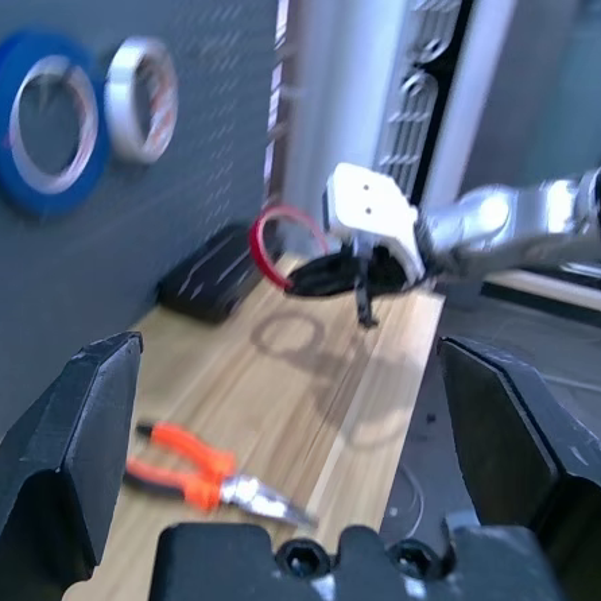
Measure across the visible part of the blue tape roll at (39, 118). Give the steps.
Actual span ≈ 11.5 cm
Endpoints: (30, 32), (51, 215)
Span in pixels = √((51 − 30)² + (215 − 32)²) = 184 px
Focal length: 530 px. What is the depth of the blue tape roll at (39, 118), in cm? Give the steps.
Distance = focal length × actual span ÷ span in pixels = 530 × 11.5 ÷ 184 = 33.1 cm
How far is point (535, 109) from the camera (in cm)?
148.3
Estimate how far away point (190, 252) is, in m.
0.632
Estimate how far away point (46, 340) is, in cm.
43.2
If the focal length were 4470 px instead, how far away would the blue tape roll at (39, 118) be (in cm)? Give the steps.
Distance = focal length × actual span ÷ span in pixels = 4470 × 11.5 ÷ 184 = 279.4 cm
